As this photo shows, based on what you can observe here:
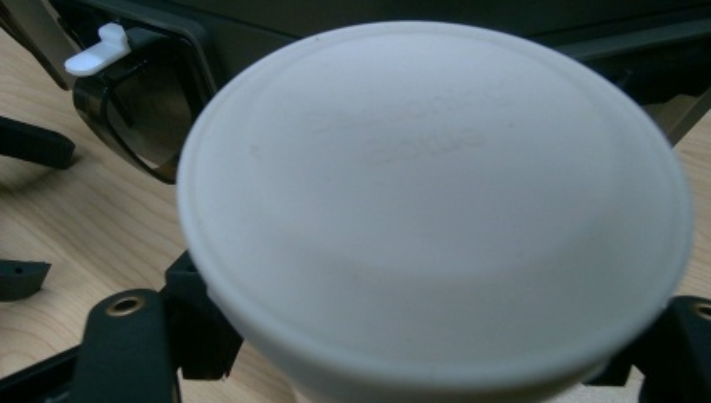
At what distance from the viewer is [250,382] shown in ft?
0.374

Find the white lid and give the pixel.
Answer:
(436, 202)

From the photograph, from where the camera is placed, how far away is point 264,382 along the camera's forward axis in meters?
0.114

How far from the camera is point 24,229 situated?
0.150 metres

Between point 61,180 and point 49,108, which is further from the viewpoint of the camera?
point 49,108

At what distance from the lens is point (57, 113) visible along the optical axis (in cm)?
22.7

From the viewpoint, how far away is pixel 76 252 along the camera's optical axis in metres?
0.142

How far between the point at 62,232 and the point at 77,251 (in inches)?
0.54

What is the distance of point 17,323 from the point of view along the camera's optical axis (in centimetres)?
12.5

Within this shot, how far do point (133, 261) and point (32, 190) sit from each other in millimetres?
70

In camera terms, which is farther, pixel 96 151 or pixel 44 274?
pixel 96 151

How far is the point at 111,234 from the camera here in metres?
0.147

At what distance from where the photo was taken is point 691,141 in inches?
7.14

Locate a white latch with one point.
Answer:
[96, 49]

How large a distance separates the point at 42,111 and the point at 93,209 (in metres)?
0.130

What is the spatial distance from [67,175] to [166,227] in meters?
0.062

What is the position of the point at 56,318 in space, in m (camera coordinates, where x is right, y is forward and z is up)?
(-0.104, 0.126, -0.040)

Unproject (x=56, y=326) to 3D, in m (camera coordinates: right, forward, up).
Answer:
(-0.102, 0.124, -0.043)

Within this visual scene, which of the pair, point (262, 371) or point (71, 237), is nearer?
point (262, 371)
